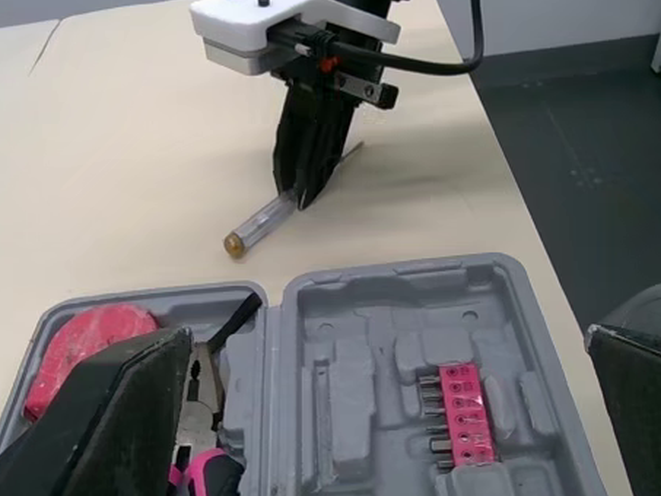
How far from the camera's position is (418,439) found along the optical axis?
231 mm

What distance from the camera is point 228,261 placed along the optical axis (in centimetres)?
33.3

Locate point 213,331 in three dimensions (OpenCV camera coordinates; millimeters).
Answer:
(-58, 43, 289)

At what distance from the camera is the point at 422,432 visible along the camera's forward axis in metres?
0.233

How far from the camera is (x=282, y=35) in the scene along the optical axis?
0.266 meters

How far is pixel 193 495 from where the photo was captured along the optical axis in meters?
0.218

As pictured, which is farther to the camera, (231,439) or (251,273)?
(251,273)

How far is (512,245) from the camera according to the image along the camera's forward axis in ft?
1.037

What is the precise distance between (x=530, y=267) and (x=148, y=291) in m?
0.201

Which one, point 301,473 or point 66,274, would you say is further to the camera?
point 66,274

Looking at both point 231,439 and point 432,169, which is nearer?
point 231,439

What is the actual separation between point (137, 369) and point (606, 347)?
0.244ft

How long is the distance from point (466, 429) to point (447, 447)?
0.010 m

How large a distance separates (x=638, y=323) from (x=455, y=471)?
0.209m

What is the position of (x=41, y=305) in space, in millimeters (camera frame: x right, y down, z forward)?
(-165, 33, 330)

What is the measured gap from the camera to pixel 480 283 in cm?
28.6

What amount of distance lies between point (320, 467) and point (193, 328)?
10.5 centimetres

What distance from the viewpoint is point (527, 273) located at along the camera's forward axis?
276 millimetres

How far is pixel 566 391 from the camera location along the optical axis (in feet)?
0.762

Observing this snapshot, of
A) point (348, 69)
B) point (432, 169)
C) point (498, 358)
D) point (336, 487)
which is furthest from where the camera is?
point (432, 169)

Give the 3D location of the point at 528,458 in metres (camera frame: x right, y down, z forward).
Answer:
(0.079, 0.083, 0.221)

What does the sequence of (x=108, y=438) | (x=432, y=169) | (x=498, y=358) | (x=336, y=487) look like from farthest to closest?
(x=432, y=169) → (x=498, y=358) → (x=336, y=487) → (x=108, y=438)

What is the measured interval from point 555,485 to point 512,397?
3.9cm
